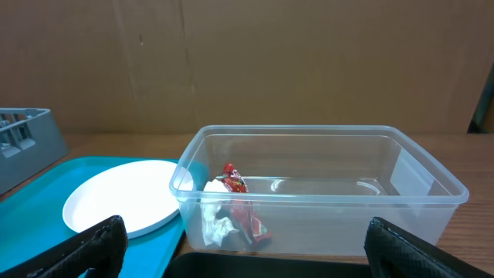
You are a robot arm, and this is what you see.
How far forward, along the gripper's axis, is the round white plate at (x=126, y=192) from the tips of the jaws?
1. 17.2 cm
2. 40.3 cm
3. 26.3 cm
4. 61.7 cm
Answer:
3
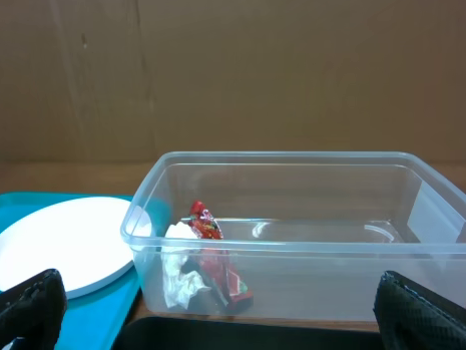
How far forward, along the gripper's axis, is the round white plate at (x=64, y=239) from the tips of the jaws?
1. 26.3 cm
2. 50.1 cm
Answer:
1
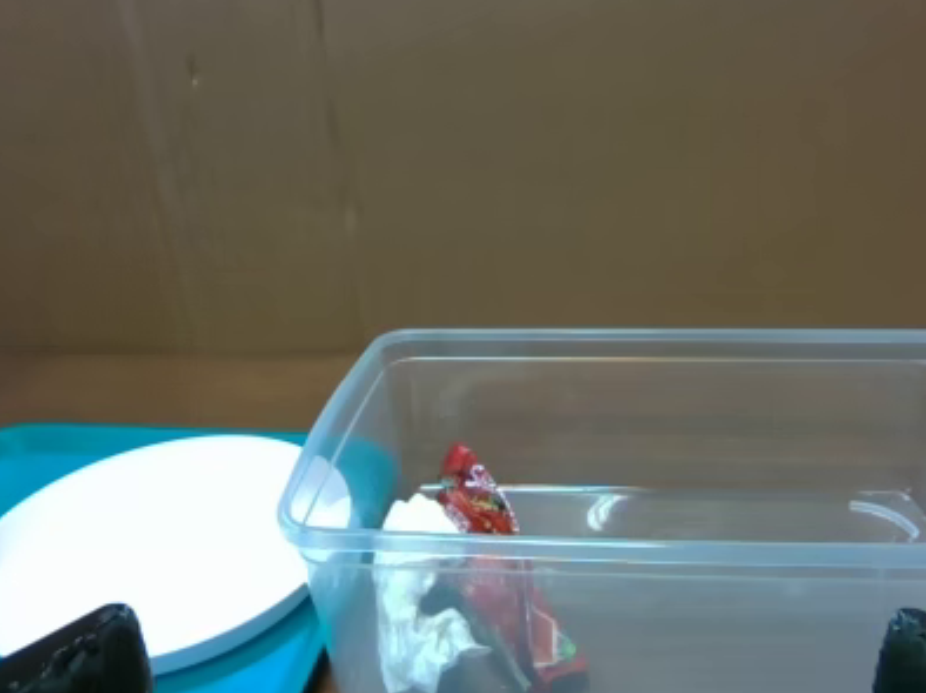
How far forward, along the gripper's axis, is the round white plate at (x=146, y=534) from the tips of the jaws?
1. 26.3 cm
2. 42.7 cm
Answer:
1
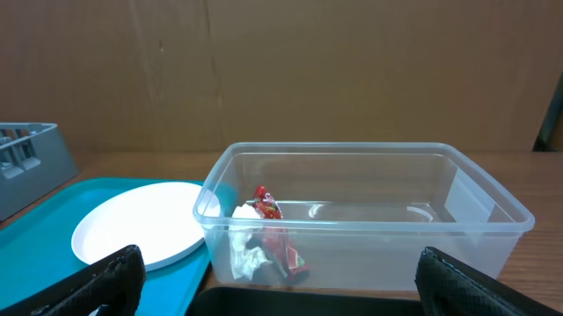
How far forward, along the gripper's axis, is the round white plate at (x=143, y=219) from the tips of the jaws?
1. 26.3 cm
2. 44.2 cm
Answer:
1
